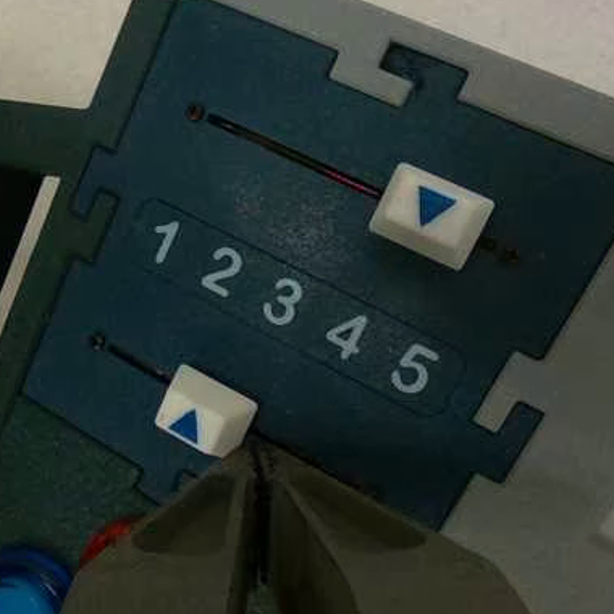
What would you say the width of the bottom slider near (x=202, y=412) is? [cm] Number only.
1.9
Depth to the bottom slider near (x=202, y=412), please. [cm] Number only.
14.0
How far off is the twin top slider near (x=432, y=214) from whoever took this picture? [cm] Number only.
12.1
